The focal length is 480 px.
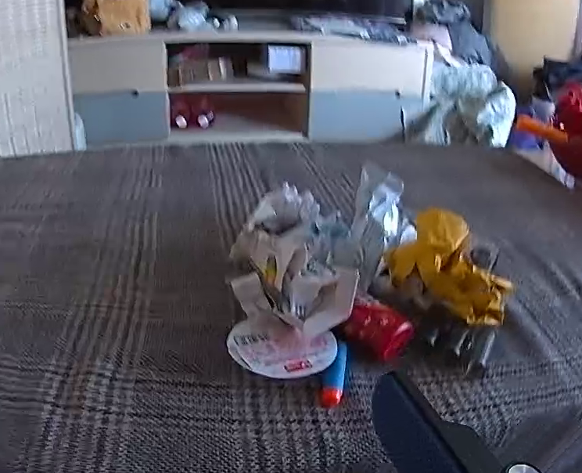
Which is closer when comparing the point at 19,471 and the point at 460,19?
the point at 19,471

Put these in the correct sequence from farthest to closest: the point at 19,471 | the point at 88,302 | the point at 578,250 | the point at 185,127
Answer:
the point at 185,127 → the point at 578,250 → the point at 88,302 → the point at 19,471

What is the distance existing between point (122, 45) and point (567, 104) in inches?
52.99

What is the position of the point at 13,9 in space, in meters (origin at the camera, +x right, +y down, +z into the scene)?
(-0.543, -0.479, 0.790)

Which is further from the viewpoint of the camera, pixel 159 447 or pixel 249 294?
pixel 249 294

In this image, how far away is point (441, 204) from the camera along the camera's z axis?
0.552 meters

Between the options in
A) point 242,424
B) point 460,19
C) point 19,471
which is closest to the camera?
point 19,471

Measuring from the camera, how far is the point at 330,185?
0.574 meters

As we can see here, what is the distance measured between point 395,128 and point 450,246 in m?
1.546

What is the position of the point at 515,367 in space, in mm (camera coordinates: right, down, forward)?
(168, 91, 316)

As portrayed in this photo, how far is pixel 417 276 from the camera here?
0.354m

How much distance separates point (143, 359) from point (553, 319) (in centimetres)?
33.2

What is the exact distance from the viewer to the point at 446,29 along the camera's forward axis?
1.889 m

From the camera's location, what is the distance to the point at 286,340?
302 mm

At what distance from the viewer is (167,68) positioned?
5.078 feet

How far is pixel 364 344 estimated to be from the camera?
328 millimetres

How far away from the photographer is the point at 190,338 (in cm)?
31.9

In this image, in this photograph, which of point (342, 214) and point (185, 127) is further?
point (185, 127)

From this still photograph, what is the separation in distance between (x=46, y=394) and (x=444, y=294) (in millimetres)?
277

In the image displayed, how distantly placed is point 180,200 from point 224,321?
210mm

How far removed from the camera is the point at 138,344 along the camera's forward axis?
0.308 m

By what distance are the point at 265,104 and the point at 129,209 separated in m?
1.413

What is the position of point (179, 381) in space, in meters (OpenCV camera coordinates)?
(-0.067, 0.090, 0.283)
